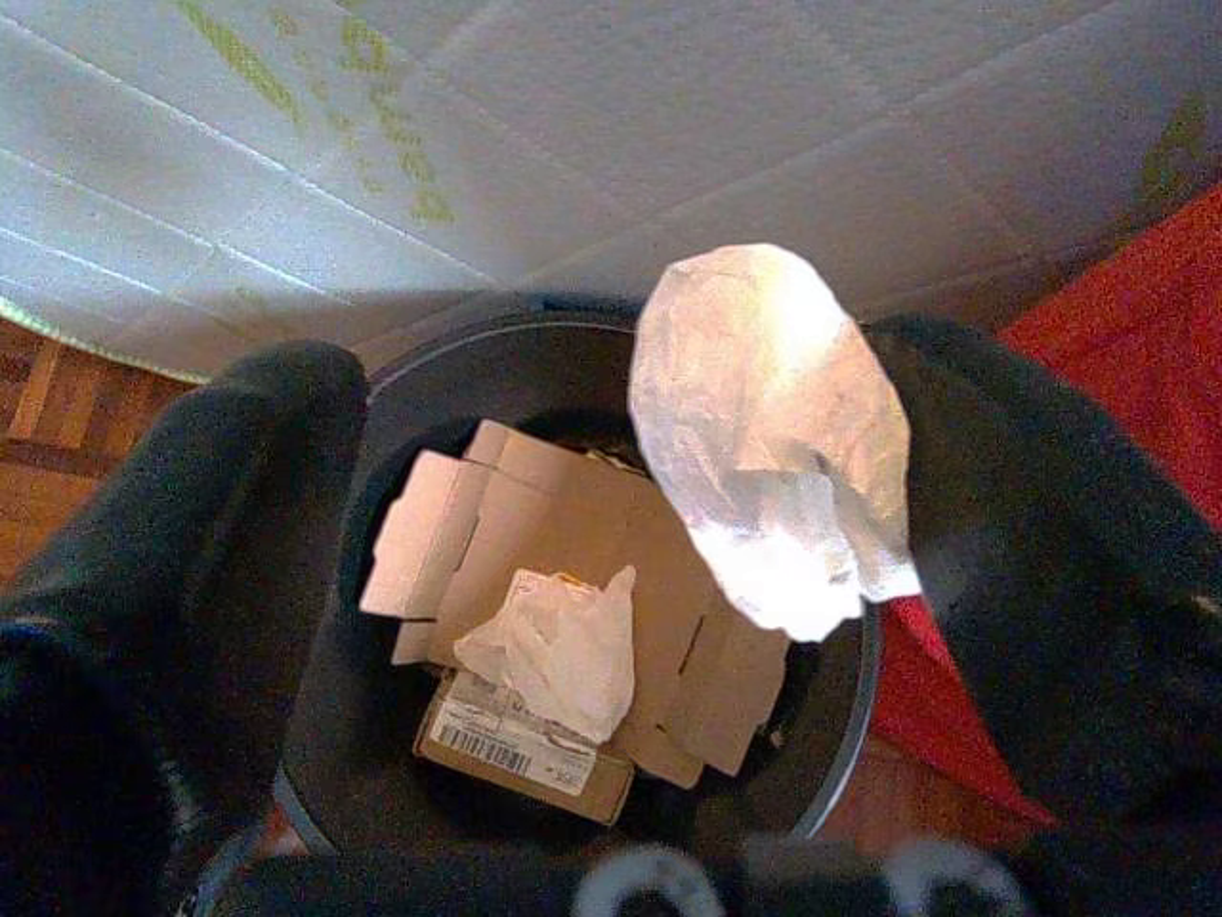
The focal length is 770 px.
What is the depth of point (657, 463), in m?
0.10
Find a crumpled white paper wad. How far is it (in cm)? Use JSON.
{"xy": [766, 428], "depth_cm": 8.7}
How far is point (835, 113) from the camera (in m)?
0.22
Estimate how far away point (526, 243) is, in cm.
32.0
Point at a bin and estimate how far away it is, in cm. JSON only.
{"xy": [852, 713], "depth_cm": 34.1}
